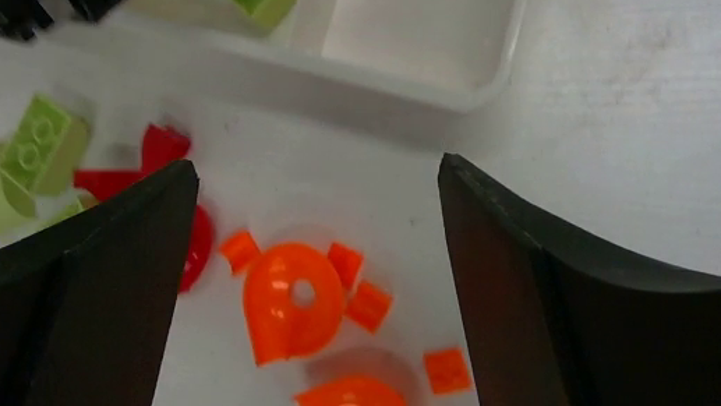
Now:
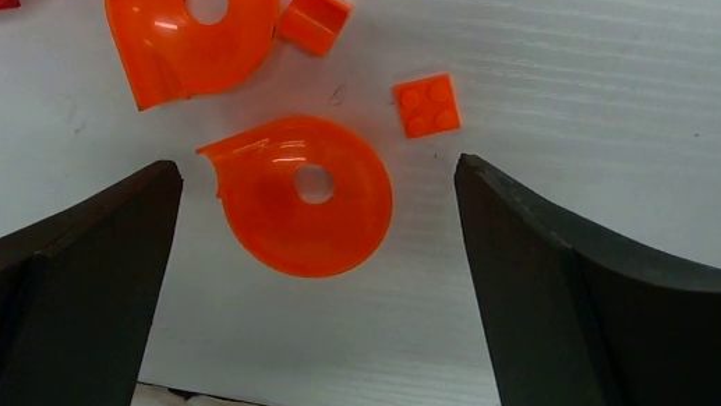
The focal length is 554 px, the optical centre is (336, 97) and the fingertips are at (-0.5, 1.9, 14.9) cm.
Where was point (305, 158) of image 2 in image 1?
out of view
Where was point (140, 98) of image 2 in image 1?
[258, 358]
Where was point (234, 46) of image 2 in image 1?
[317, 324]
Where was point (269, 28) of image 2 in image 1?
[338, 313]
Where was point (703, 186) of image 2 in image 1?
out of view
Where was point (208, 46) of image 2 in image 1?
[301, 324]
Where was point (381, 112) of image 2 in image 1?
[415, 374]
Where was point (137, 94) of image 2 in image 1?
[256, 356]
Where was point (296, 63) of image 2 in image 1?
[358, 337]
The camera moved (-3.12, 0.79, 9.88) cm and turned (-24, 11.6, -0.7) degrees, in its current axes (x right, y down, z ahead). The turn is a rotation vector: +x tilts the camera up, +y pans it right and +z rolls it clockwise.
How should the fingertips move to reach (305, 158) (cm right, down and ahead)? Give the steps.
In image 1: out of view, so can't triangulate
Depth ≈ 16.3 cm
Right of the camera = (x − centre x) × depth / focal length = (305 − 336) × 16.3 / 554 = -0.9 cm
Down from the camera = (y − centre y) × depth / focal length = (158 − 97) × 16.3 / 554 = 1.8 cm
From the fingertips = (right, down, depth) − fingertips = (-0.9, 1.8, 16.3) − (-0.5, 1.9, 14.9) = (-0.4, -0.1, 1.4) cm
Between the fingers? maybe
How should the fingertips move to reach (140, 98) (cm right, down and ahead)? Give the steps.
In image 1: (258, 358)
Lens distortion: small, but there's too little parallax to triangulate reliably
Depth ≈ 15.1 cm
Right of the camera = (x − centre x) × depth / focal length = (140 − 336) × 15.1 / 554 = -5.3 cm
Down from the camera = (y − centre y) × depth / focal length = (98 − 97) × 15.1 / 554 = 0.0 cm
From the fingertips = (right, down, depth) − fingertips = (-5.3, 0.0, 15.1) − (-0.5, 1.9, 14.9) = (-4.8, -1.9, 0.2) cm
Between the fingers? no
